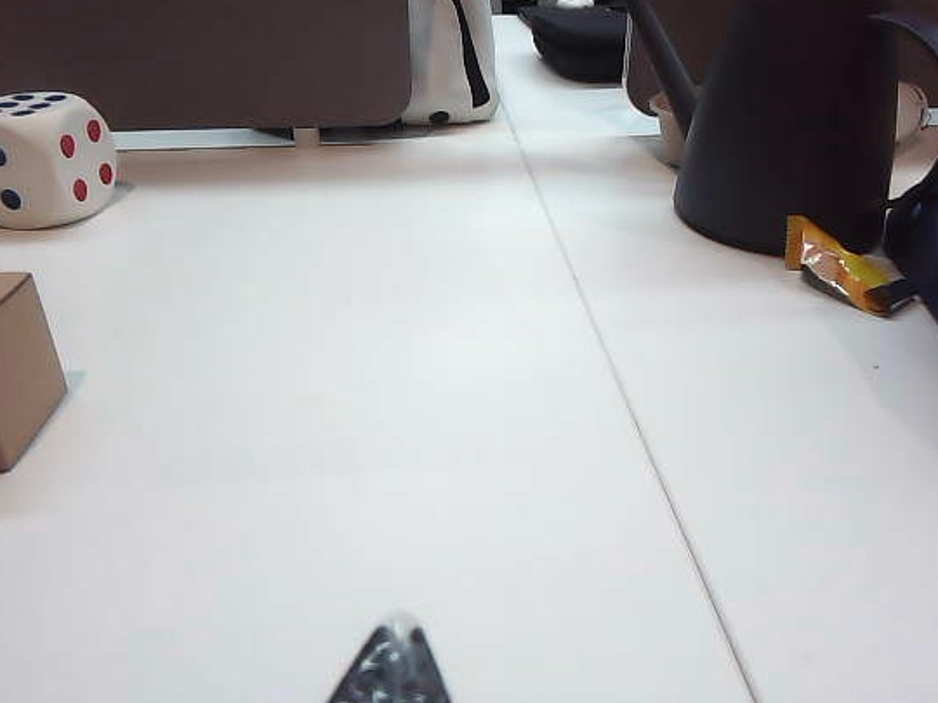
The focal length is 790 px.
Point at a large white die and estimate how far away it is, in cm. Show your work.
Pixel: (35, 160)
Opposite edges: (33, 92), (33, 228)
Span in the image = 228 - 92 = 136 px
Physical span ~ 10.1 cm
Depth = focal length * physical span / span in the image = 790 * 10.1 / 136 = 58.7 cm
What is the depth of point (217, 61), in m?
0.695
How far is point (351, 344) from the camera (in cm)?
43.4
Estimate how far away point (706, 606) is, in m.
0.281
